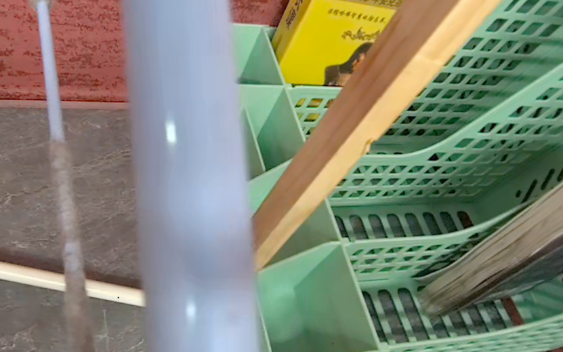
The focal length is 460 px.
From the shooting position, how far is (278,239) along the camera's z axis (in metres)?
0.265

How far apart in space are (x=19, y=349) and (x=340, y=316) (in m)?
0.259

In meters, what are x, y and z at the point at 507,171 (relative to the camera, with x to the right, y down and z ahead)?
(0.223, 0.000, 0.565)

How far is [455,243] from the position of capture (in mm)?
460

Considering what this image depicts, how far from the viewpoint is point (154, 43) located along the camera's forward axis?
0.044 m

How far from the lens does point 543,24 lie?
20.31 inches

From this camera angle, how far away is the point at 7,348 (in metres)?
0.310

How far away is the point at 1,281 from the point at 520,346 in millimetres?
473

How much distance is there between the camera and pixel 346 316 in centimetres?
38.2

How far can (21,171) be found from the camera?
1.302 feet

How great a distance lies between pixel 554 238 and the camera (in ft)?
1.311

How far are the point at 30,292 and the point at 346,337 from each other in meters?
0.262

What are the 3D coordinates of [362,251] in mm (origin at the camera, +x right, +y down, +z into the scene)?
(63, 61, 416)

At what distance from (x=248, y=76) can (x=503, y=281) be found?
28.9cm

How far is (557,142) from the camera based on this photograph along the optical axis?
20.99 inches

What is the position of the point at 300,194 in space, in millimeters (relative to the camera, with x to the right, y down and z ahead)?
(7, 9, 237)
